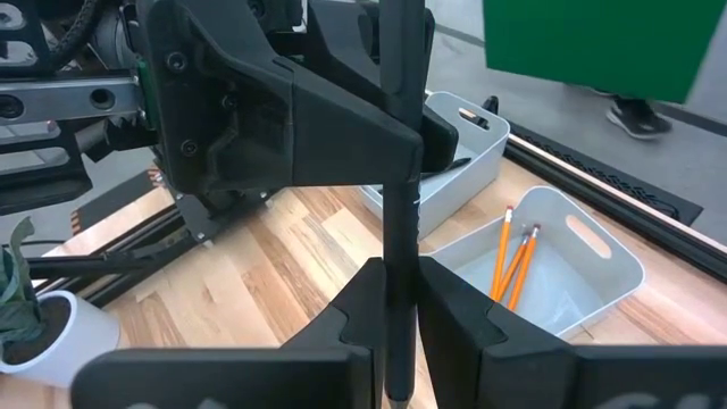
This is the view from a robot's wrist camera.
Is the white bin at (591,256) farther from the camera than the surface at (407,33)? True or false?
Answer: true
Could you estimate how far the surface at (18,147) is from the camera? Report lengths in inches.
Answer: 4.0
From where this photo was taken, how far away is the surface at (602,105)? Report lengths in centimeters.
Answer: 182.1
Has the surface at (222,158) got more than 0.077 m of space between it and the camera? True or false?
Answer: true
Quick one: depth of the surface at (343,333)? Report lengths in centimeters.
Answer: 6.3
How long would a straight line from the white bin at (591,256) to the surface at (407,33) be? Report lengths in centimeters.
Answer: 38.6
